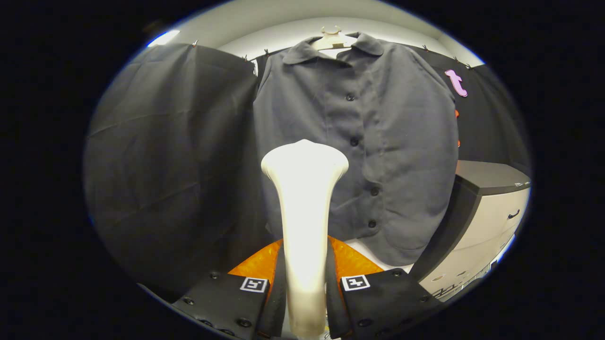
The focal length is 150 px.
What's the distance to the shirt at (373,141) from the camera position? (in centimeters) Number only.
26.1
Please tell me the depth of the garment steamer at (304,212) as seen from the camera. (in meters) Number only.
0.123
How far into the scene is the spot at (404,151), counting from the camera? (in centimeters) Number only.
24.5
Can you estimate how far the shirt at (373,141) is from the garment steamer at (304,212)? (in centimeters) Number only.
21.5
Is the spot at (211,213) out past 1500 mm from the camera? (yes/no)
no
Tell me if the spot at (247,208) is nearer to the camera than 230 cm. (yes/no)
yes
